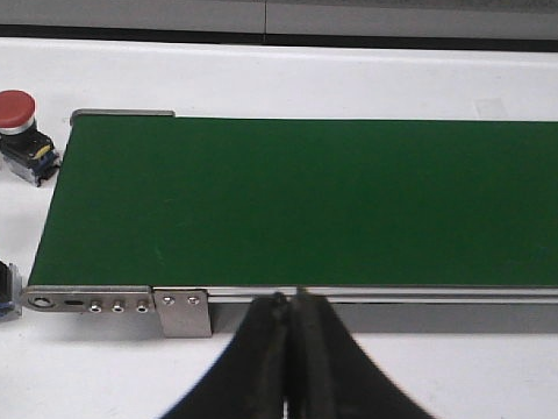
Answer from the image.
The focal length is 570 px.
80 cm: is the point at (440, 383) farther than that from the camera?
no

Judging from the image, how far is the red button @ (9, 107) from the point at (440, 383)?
about 37.2 cm

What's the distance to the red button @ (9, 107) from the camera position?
about 43.4 cm

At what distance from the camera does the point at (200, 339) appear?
about 41.0 cm

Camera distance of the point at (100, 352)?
about 40.2 cm

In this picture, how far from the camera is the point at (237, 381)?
about 8.4 cm

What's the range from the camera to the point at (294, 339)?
about 10.7 cm

